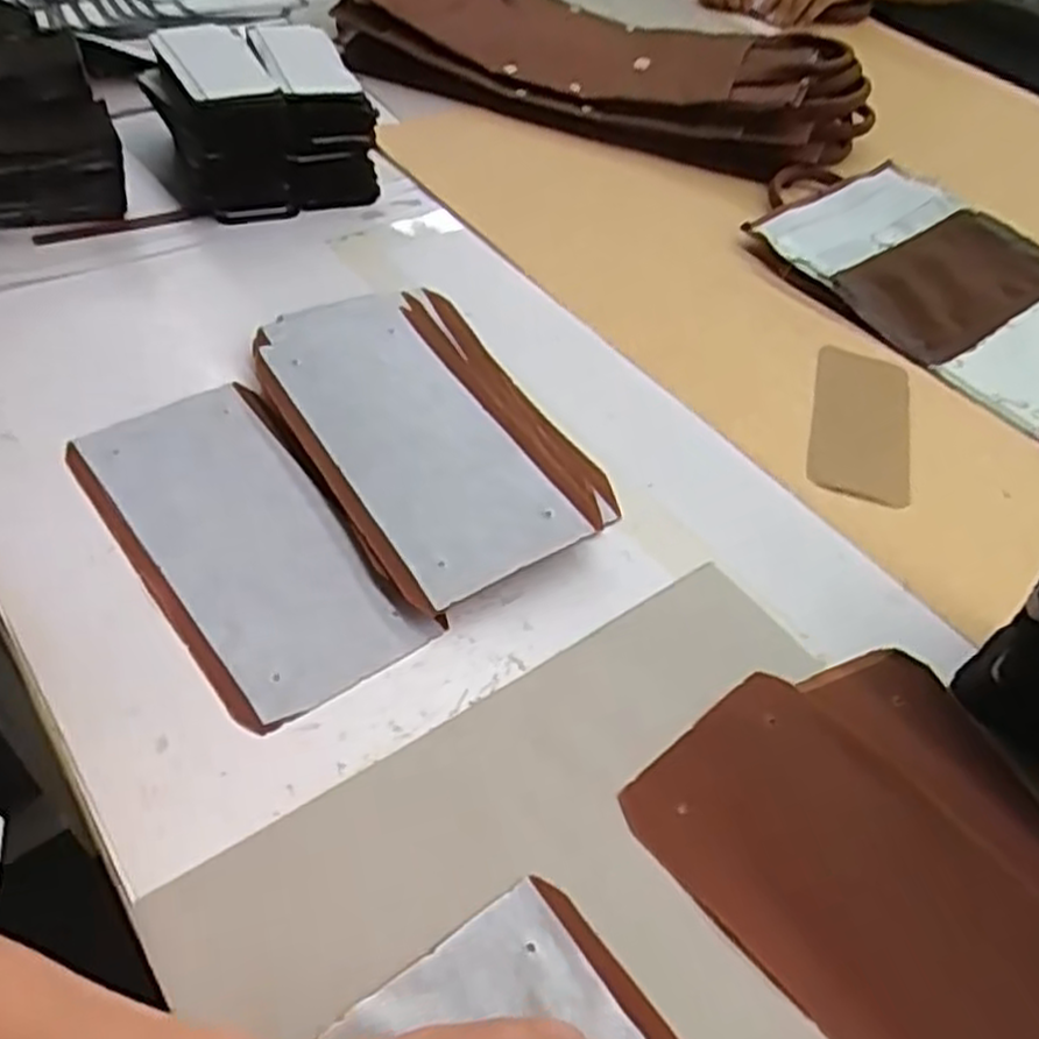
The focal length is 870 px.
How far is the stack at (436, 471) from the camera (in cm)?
58.1
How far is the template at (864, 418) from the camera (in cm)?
65.0
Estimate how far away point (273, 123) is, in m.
0.724
